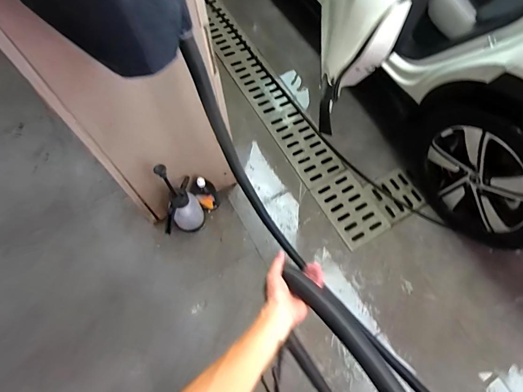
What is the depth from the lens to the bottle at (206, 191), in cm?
150.4
